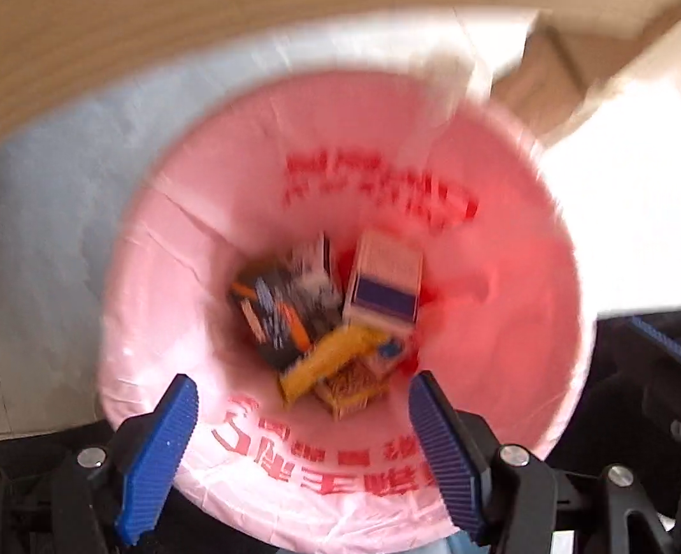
Can you tell if the spot at pixel (495, 59) is closer to the camera than the spot at pixel (39, 392)?

no

How far from the camera would you say the spot at pixel (639, 288) is? Answer in inches.

20.4 in

The spot at pixel (400, 33) — depth? Answer in inches.

19.9 in

Checking: how far is the spot at pixel (39, 392) from the spot at pixel (639, 288)? Answer in inches.

36.2 in

How far away from the viewer does the spot at pixel (574, 188) sit? Answer in inches.

20.1 in

Compare the depth of the spot at pixel (576, 168) and the spot at pixel (481, 473); which is closer to the camera?

the spot at pixel (481, 473)

Kindly provide the distance between the spot at pixel (576, 168) and the spot at pixel (574, 188). Answer in inches.

1.4 in

